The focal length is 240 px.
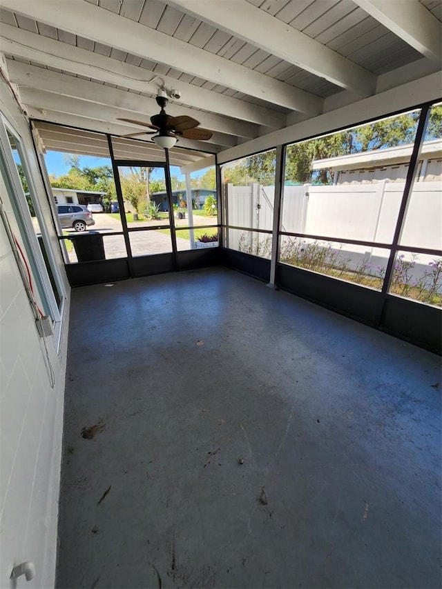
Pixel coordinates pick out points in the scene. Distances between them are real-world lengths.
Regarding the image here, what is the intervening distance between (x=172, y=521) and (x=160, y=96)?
141 inches

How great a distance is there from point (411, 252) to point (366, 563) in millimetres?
2688

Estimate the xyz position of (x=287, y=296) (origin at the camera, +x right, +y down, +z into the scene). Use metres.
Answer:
(1.16, 0.03, 4.11)

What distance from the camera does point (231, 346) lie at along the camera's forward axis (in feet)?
8.88

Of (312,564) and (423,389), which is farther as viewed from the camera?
(423,389)

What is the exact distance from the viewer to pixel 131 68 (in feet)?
8.08

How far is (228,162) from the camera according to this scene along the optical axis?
510 centimetres

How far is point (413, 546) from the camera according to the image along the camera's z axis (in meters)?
1.13

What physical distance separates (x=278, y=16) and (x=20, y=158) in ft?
9.79

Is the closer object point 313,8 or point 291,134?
point 313,8

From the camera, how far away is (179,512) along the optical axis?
1266mm

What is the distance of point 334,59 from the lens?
225 centimetres

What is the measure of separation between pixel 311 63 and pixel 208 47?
37.7 inches

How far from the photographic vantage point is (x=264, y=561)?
1.08 m

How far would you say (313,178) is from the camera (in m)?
3.71

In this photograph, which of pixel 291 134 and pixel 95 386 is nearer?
pixel 95 386

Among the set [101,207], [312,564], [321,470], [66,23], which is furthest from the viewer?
[101,207]

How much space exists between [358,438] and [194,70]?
3.39 metres

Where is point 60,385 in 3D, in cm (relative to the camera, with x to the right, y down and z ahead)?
(-135, 76, 199)

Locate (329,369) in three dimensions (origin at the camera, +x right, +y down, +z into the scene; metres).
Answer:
(1.06, 0.73, 2.31)

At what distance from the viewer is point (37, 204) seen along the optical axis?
293cm

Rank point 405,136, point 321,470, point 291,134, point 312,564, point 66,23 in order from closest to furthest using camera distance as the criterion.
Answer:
point 312,564 → point 321,470 → point 66,23 → point 405,136 → point 291,134

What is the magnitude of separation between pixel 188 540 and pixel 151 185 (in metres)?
5.26
